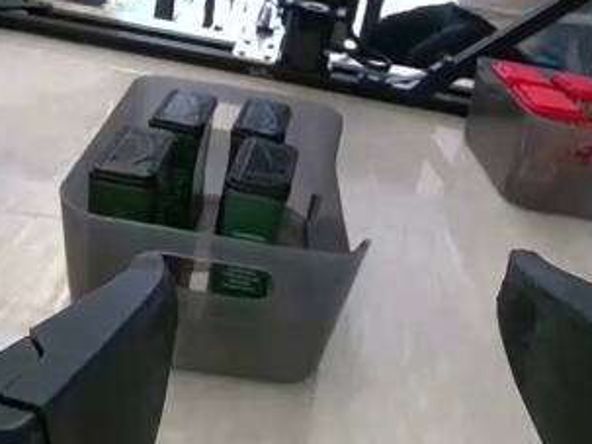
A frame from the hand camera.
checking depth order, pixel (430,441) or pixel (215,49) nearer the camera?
Going with pixel (430,441).
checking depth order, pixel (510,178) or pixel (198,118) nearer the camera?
Going with pixel (198,118).
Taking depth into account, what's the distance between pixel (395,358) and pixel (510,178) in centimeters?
About 33.8 centimeters.
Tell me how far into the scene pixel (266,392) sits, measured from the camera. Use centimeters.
The depth is 35.8 centimeters.
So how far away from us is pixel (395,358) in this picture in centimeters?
I'd say 40.3 centimeters.
